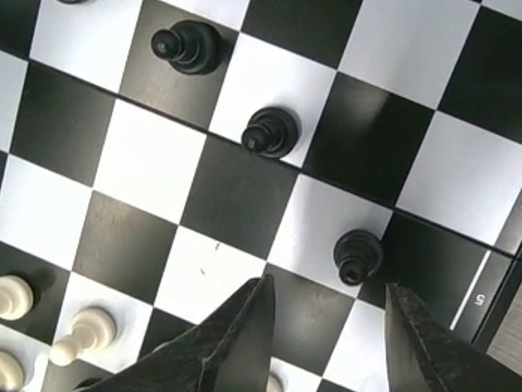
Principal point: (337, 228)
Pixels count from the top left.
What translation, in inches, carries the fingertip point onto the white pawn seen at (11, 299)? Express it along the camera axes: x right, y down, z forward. [-4.3, 0.3, 1.9]
